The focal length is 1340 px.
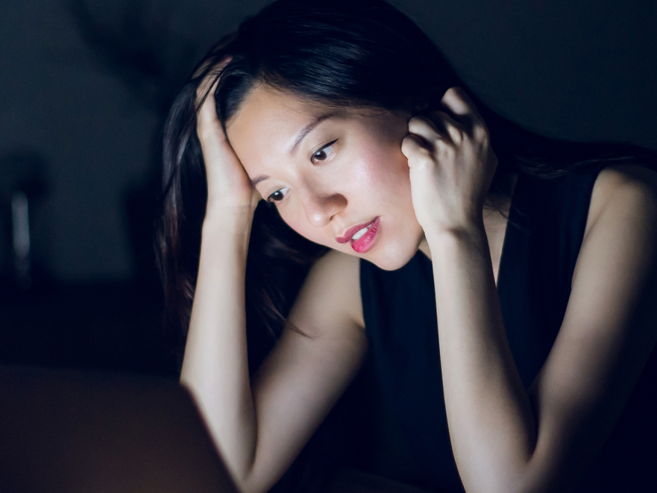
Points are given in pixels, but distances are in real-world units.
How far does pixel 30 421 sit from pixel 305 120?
597mm

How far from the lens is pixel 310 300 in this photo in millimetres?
1799

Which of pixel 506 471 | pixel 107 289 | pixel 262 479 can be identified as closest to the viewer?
pixel 506 471

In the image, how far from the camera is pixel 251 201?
5.71ft

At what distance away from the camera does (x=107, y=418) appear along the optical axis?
1043mm

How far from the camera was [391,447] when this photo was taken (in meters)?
2.96

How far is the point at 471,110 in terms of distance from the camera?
155 cm

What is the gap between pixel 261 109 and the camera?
5.34 feet

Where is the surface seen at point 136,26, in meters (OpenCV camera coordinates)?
(-0.43, -0.49, 3.02)

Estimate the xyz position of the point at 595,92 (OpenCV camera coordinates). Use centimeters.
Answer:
(64, -37, 319)

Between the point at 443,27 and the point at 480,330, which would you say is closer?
the point at 480,330

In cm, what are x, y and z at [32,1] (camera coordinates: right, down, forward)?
(-66, -55, 303)

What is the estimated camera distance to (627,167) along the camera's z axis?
5.33 ft

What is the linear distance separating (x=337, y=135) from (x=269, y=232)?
0.34 meters

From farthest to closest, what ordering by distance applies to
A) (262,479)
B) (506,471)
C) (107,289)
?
(107,289), (262,479), (506,471)

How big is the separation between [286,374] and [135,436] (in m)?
0.69

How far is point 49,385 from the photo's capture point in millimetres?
1069

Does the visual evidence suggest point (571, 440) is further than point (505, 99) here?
No

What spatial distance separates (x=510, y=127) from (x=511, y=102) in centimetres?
139

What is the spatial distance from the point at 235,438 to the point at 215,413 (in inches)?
1.6

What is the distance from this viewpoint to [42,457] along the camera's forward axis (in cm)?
111

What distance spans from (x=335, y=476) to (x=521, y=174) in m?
0.45

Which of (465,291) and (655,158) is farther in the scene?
(655,158)
